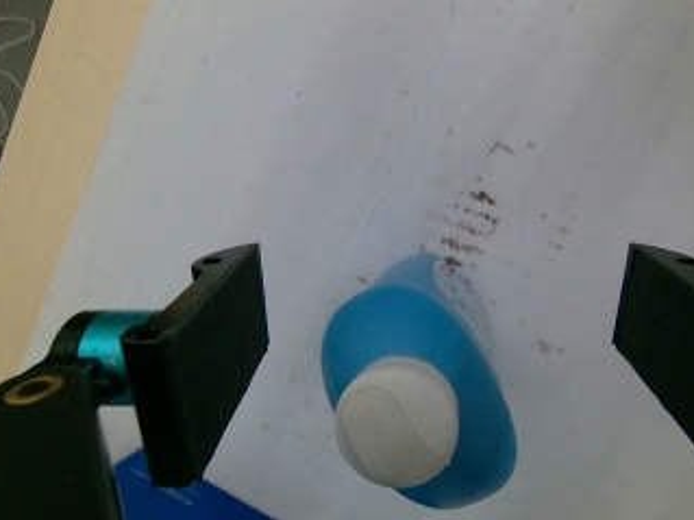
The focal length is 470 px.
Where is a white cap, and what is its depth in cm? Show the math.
Pixel: (399, 401)
Edge pixels: (397, 357), (397, 486)
Apparent span = 486 - 357 = 129 px
Actual span ≈ 3.1 cm
Distance from the camera = focal length * actual span / apparent span = 470 * 3.1 / 129 = 11.3 cm
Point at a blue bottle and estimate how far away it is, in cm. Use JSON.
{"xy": [425, 421], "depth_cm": 11.5}
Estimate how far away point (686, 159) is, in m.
0.284
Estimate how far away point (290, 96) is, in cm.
31.5
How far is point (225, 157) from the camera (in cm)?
32.4
